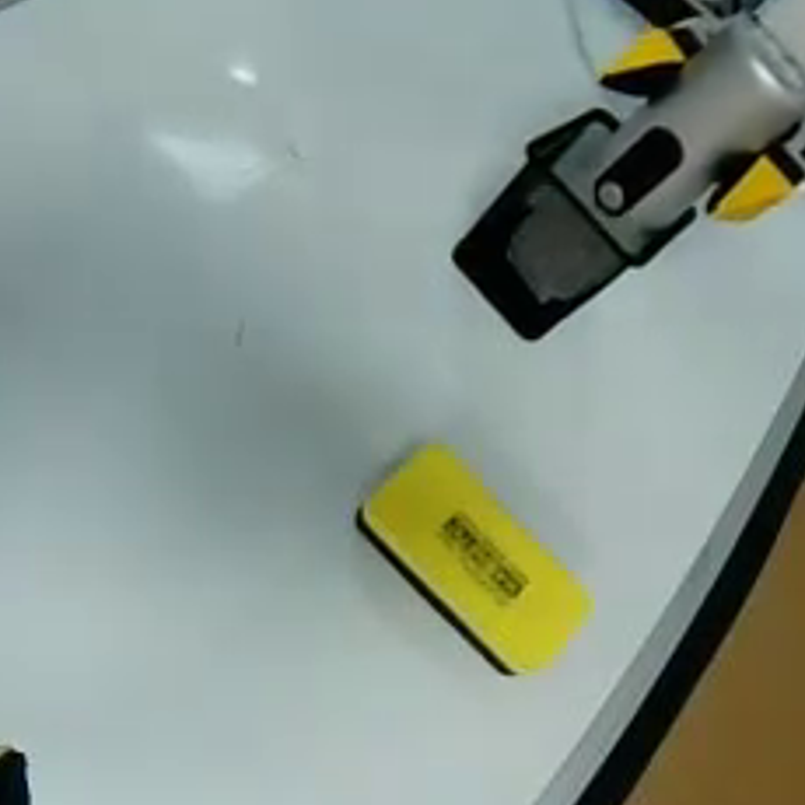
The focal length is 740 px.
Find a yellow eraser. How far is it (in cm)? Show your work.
Pixel: (439, 519)
Endpoints: (391, 476), (561, 647)
Size in the image = √((561 - 391)² + (647 - 476)²) = 241 px
True size ≈ 10.9 cm
Depth = focal length · true size / size in the image = 740 · 10.9 / 241 = 33.5 cm
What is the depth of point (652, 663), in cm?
36.8
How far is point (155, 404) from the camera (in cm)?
32.2
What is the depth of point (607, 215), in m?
0.33
